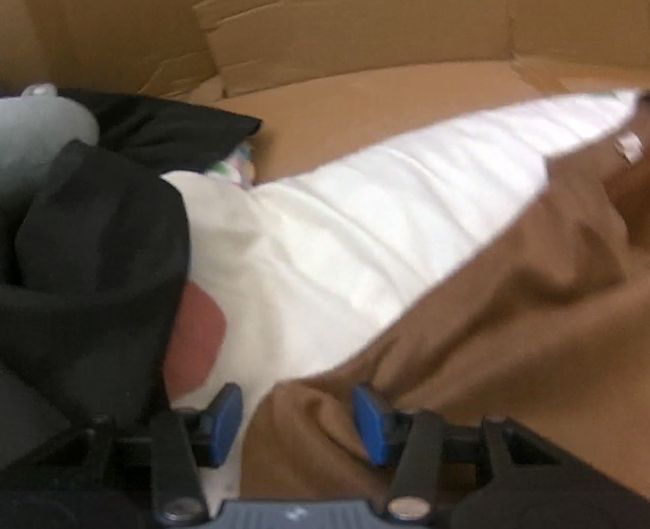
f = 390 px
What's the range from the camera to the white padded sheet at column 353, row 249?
approximately 18.9 centimetres

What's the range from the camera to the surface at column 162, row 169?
approximately 21.7 centimetres

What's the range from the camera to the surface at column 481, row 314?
approximately 14.5 centimetres

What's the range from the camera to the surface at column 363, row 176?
approximately 22.0 centimetres

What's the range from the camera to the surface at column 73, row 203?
approximately 12.5 centimetres

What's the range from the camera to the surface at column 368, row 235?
approximately 19.2 centimetres

